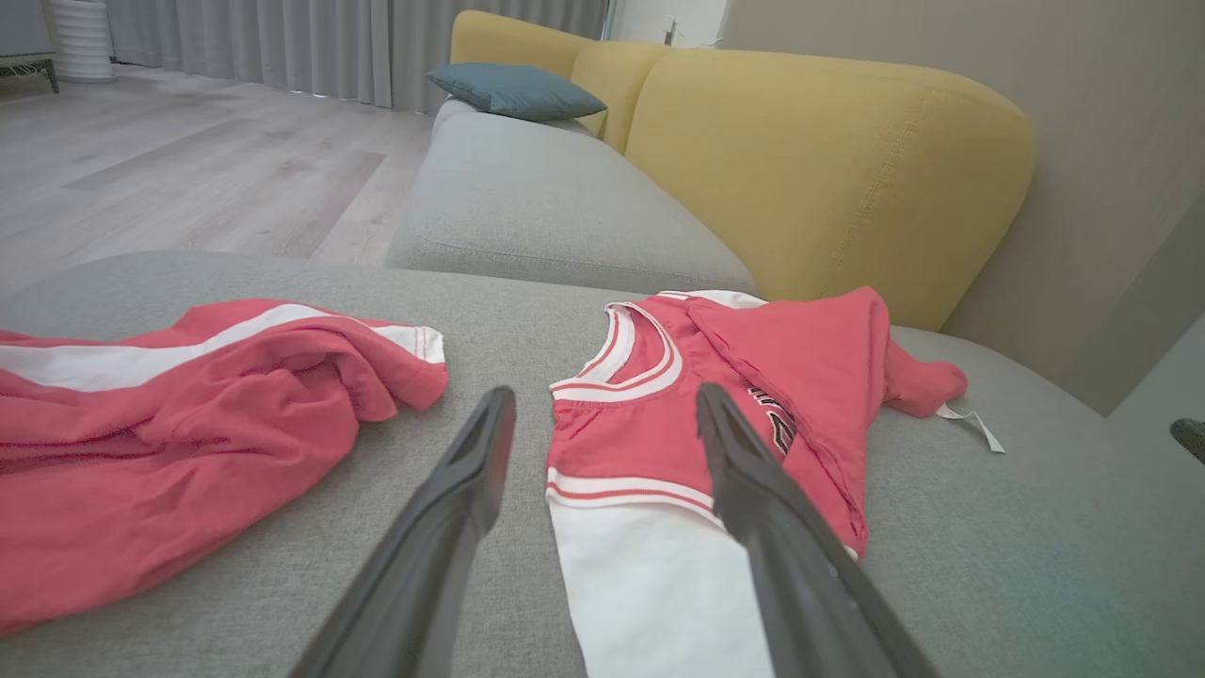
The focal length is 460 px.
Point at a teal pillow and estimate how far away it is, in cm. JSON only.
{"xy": [521, 92], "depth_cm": 150.2}
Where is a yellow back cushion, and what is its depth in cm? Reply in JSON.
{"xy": [847, 166], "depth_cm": 64.4}
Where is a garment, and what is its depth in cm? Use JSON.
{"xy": [173, 427], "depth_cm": 17.7}
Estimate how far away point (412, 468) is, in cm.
22.4
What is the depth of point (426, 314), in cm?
34.5
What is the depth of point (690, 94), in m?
1.129
